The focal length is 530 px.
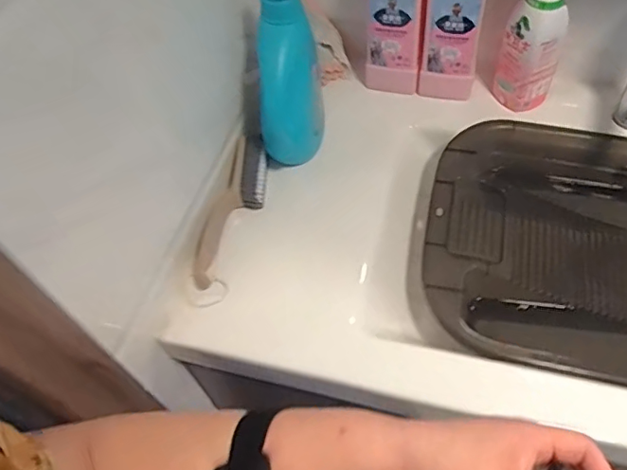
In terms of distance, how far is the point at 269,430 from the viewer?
1.144ft

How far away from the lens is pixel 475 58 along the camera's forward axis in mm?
734

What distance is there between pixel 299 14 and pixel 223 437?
435mm

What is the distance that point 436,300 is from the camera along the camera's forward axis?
0.589 m

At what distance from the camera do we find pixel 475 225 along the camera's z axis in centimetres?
63.9

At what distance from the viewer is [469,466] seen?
0.306 meters

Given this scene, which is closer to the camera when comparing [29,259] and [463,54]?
[29,259]

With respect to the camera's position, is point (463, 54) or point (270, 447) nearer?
point (270, 447)

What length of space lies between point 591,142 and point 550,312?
24.3cm

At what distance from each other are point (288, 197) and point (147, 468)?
0.410m

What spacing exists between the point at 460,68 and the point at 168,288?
0.473 meters

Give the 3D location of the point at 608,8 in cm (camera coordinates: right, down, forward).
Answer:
(40.0, -30.7, 66.4)

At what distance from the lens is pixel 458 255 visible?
608 millimetres

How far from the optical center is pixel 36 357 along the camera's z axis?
399 millimetres

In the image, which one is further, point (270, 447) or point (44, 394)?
point (44, 394)

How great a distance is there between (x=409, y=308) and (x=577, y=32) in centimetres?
44.7

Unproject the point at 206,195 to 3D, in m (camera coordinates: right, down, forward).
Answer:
(-0.125, -0.049, 0.645)

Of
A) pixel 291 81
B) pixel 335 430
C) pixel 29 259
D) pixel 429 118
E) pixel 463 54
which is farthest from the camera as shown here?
pixel 429 118

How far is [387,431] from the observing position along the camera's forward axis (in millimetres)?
330

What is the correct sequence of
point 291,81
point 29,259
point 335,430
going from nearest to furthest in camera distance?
point 335,430 < point 29,259 < point 291,81

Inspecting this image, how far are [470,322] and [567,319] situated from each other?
4.61 inches

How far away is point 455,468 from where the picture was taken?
307mm

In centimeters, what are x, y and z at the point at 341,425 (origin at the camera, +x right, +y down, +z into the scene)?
(1.9, 11.6, 33.9)
